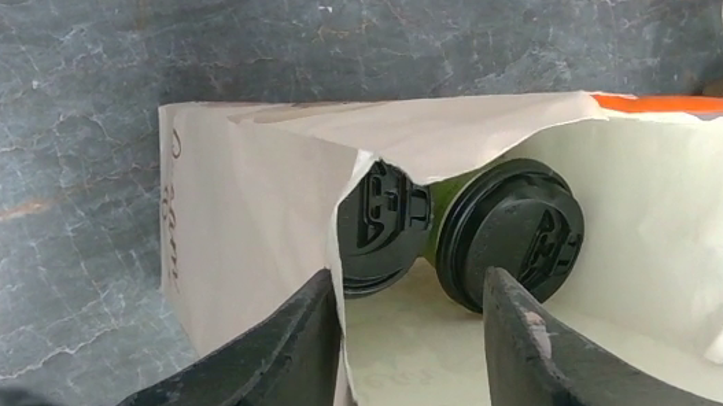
Query: how far left-right is the bag @ (701, 291) relative to the hand
Result: Right: 147 mm.
Query: how far left-right is the black lid @ (512, 229) relative to the hand
Result: Right: 52 mm.
Query: Given the gripper's current pointing direction, how far ahead of the fingertips is the bag @ (701, 291)?
Result: 75 mm.
Query: Along the approach vector, what's the offset from the TCP to the black lid @ (512, 229)?
Result: 108 mm.
